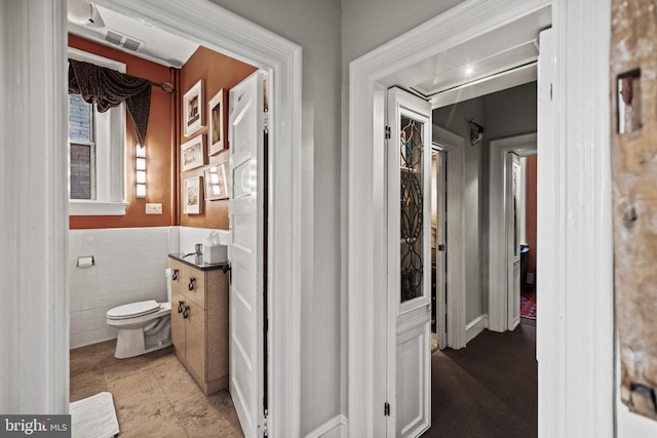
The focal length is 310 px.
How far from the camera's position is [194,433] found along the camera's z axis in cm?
193

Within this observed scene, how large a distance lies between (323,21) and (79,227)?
3.04 meters

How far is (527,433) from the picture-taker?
1.94m

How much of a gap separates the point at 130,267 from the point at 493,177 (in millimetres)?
4177

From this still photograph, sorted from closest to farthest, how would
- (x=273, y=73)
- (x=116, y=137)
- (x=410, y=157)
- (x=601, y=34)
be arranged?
(x=601, y=34)
(x=273, y=73)
(x=410, y=157)
(x=116, y=137)

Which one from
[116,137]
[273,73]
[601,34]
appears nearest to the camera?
[601,34]

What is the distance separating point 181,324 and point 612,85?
3.04m

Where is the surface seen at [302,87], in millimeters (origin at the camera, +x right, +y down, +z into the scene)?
(-134, -673, 1566)

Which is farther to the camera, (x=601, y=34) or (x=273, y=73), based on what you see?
(x=273, y=73)

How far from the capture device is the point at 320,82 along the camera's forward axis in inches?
65.3

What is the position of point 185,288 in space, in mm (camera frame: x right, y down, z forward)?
(-1192, 581, 2545)

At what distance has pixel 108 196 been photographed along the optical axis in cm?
322

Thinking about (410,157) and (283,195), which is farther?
(410,157)

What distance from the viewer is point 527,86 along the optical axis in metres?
3.23

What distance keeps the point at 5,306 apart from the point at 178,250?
2.90m

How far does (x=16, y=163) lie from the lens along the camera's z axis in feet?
2.90

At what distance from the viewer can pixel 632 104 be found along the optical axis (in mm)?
775

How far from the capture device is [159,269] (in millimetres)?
3539

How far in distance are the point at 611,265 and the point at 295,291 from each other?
3.97 ft

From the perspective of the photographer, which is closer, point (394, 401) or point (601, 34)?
point (601, 34)

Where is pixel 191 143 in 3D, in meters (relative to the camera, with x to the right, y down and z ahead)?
(-1.47, -0.82, 3.28)

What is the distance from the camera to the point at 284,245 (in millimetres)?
1539

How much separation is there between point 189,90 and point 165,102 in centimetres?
43
